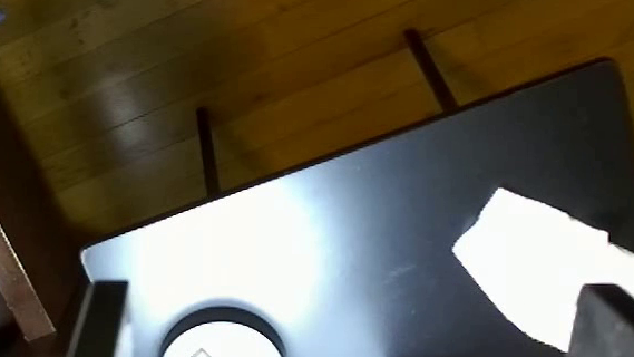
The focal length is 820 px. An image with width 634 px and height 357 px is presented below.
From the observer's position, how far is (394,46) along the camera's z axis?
1363 millimetres

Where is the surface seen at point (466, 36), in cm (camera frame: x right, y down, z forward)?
(23.1, -22.4, 136.9)

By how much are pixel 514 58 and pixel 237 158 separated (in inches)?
18.60

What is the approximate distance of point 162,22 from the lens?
4.312 feet

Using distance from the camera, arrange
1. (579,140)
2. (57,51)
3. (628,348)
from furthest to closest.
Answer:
(57,51) > (579,140) > (628,348)

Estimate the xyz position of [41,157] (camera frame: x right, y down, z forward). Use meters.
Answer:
(-0.475, -0.037, 1.365)

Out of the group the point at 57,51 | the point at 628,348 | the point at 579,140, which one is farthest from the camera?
the point at 57,51

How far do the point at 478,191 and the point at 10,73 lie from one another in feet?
2.908

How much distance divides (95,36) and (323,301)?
0.754 meters

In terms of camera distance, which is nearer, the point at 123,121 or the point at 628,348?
the point at 628,348

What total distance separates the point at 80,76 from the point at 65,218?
25.9cm

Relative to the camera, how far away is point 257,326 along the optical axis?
743mm

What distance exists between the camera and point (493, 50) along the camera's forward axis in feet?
4.529

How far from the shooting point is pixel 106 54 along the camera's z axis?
4.333 feet

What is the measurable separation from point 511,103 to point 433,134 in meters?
0.066

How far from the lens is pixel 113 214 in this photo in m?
1.420

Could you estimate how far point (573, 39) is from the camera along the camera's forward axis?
1383 mm

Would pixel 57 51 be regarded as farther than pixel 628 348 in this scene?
Yes

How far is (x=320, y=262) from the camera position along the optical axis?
28.90 inches

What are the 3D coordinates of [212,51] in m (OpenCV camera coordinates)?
(-0.173, -0.206, 1.338)

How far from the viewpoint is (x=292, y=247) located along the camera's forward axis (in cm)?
72.6

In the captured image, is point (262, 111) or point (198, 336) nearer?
point (198, 336)

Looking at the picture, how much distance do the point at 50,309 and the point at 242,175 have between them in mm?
533
